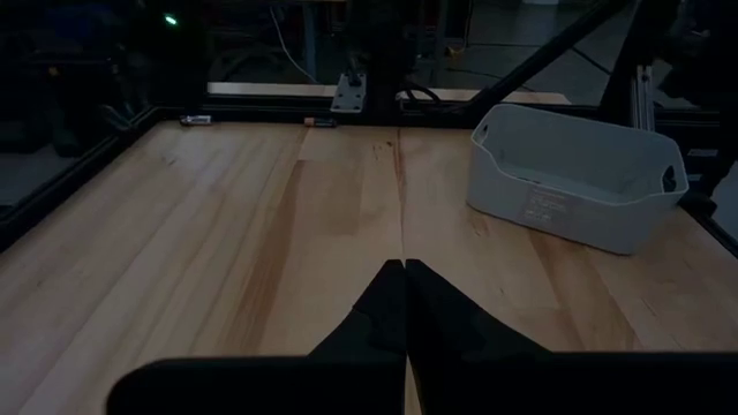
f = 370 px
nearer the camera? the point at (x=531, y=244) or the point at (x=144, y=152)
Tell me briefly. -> The point at (x=531, y=244) is the nearer one.
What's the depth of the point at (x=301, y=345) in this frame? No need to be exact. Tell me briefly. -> 28cm or so.
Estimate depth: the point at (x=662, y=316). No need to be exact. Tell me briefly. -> The depth is 31cm.
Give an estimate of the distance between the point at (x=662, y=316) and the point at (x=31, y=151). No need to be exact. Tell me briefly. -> I get 300cm.
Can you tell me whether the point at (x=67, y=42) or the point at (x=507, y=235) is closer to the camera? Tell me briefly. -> It looks like the point at (x=507, y=235) is nearer.
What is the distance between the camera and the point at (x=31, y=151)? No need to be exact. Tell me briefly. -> 221cm, roughly.
